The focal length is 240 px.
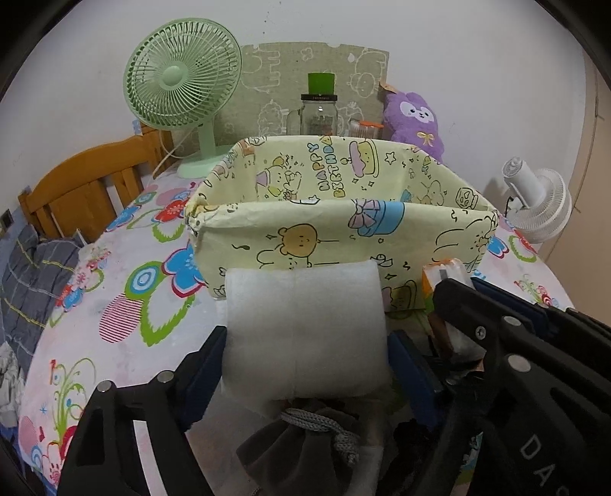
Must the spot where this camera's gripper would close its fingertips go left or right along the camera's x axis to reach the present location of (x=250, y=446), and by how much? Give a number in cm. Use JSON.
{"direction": "left", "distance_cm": 2.6}

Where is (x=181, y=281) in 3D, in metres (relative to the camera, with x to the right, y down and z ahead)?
(-0.122, 0.014, 0.203)

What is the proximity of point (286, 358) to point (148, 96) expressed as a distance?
16.98 inches

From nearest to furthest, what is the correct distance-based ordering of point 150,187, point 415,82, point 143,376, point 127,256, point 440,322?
point 440,322
point 143,376
point 127,256
point 150,187
point 415,82

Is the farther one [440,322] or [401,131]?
[401,131]

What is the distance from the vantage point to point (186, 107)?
0.916 ft

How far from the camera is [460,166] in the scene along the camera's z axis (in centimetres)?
58.7

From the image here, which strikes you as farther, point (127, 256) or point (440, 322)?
point (127, 256)

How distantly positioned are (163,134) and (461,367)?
2.219ft

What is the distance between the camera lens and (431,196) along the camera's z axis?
19.0 cm

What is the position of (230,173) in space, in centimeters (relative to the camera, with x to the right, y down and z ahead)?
(-6.2, -7.4, 17.0)

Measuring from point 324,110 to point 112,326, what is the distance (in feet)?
1.515

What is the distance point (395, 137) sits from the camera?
1.450 ft

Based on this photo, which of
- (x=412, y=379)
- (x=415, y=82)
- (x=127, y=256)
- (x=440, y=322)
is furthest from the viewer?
(x=415, y=82)

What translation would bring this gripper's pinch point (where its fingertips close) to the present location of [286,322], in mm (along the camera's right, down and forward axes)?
(-9, -9, -25)

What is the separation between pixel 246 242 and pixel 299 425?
0.090 meters

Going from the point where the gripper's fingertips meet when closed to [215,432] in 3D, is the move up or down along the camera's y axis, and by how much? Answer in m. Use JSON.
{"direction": "down", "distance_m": 0.068}

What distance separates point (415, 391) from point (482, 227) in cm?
10.7

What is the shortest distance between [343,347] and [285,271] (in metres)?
0.048

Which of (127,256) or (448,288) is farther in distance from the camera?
(127,256)

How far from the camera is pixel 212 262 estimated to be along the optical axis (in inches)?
4.85

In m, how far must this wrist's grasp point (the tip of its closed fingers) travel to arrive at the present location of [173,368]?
0.108

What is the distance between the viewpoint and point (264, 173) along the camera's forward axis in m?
0.236

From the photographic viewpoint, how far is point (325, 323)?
10.7 centimetres

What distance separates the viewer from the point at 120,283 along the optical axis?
19.8 cm

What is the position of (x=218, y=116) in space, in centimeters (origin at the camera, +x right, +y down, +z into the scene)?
(-22.3, -37.5, 47.0)

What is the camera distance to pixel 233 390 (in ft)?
0.316
